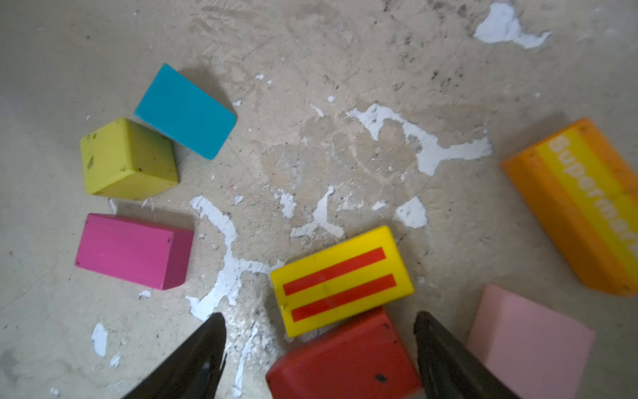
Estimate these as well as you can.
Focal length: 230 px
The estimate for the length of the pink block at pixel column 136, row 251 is 6 centimetres.
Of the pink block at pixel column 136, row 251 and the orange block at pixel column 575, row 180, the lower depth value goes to the orange block.
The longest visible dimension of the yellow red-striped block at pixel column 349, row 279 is 6 centimetres.
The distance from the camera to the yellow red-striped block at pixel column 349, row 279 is 10 centimetres.
